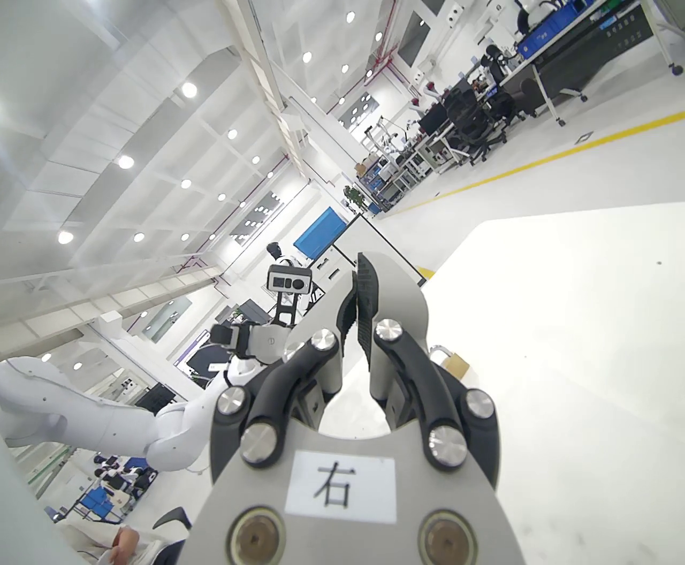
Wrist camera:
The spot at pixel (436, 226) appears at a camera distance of 127.1 inches.
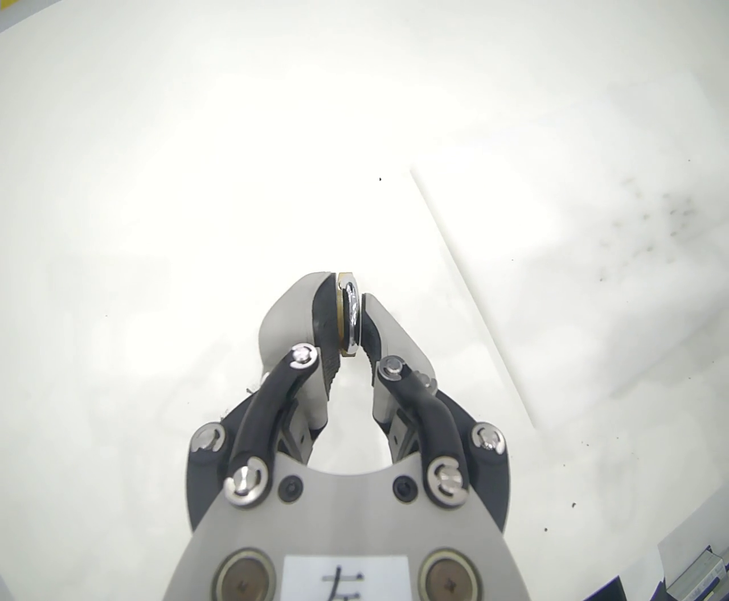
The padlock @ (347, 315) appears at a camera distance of 4.5 inches.
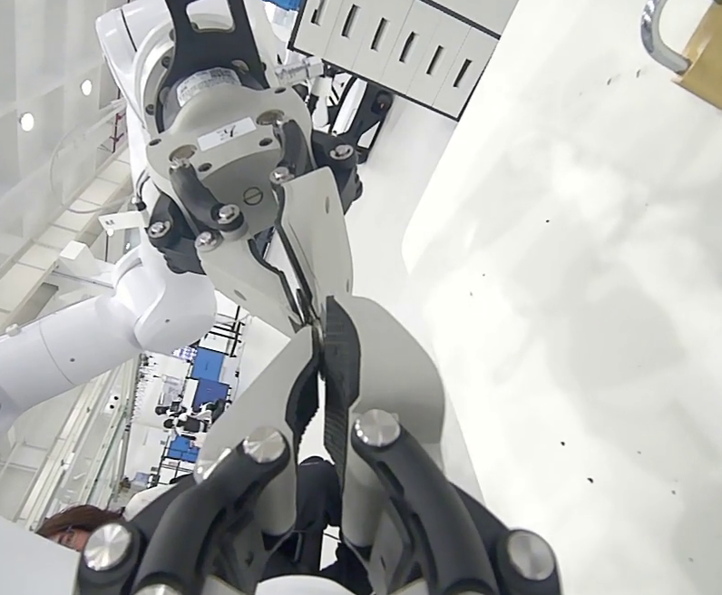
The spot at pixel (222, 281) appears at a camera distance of 5.8 inches.
